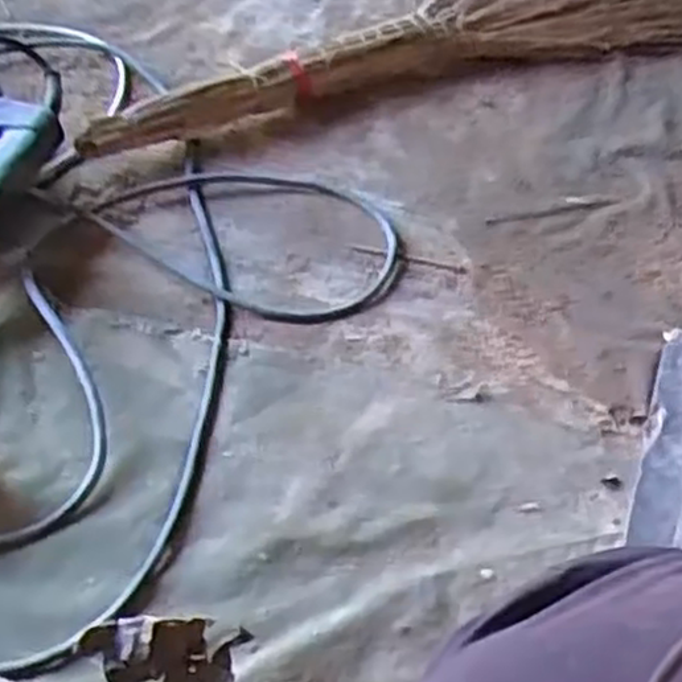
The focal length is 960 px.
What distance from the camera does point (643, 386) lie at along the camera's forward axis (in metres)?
0.752

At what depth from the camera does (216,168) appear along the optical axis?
3.100 ft

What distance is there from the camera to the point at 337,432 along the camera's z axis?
742 millimetres

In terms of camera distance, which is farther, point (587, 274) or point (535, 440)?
point (587, 274)

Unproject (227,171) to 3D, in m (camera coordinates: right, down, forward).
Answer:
(-0.105, -0.159, 0.947)

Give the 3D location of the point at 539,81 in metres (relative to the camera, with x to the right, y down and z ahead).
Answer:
(0.214, -0.276, 1.045)

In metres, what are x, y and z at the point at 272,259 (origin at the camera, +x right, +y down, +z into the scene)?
(-0.059, -0.071, 0.875)

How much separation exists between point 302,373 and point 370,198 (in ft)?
0.732

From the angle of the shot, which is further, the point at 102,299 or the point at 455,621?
the point at 102,299

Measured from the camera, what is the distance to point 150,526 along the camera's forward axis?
68.1cm

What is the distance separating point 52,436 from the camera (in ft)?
2.447

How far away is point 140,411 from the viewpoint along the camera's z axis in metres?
0.764

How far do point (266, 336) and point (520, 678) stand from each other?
52.2 centimetres

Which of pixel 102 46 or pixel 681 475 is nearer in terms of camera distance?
pixel 681 475

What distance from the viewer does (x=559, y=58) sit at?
1066 mm

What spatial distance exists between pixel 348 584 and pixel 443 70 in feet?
1.990

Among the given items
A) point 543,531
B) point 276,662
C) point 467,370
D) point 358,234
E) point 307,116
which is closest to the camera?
point 276,662

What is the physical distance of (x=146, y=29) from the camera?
1148mm

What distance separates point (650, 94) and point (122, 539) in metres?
0.707

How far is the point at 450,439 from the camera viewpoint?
0.732m

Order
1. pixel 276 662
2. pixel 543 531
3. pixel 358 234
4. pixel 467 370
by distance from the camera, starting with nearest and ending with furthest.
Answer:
pixel 276 662, pixel 543 531, pixel 467 370, pixel 358 234

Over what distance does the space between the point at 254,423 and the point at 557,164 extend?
420 mm

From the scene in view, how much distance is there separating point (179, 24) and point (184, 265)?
410 mm
